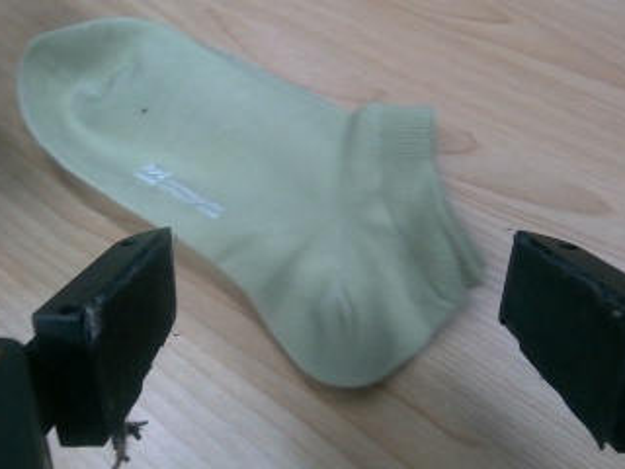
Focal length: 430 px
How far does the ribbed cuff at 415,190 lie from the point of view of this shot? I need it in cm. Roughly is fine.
Looking through the camera, the ribbed cuff at 415,190 is about 16 centimeters away.

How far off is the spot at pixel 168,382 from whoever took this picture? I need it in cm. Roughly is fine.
The distance from the camera to the spot at pixel 168,382 is 14 centimeters.

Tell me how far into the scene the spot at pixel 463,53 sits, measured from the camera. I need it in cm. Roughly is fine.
The photo places the spot at pixel 463,53 at a depth of 18 centimeters.

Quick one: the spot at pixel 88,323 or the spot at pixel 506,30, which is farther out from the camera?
Depth comparison of the spot at pixel 506,30 and the spot at pixel 88,323: the farther is the spot at pixel 506,30.

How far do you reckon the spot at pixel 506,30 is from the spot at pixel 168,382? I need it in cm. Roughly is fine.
The estimated distance from the spot at pixel 168,382 to the spot at pixel 506,30 is 20 centimeters.

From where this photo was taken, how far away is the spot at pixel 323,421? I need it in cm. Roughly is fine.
Measured from the camera, the spot at pixel 323,421 is 14 centimeters away.

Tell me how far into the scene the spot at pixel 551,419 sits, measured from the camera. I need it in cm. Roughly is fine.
The range from the camera to the spot at pixel 551,419 is 13 centimeters.

